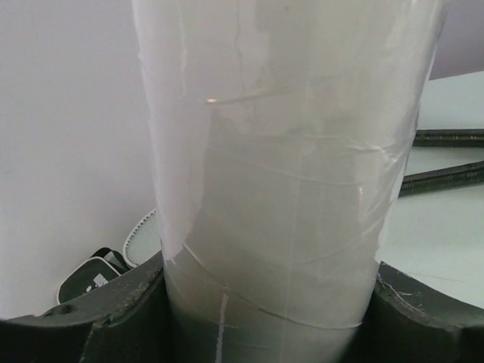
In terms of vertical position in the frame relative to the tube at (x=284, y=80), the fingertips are further down.
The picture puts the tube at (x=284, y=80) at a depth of 0.053 m.
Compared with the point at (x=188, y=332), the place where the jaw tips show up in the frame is higher.
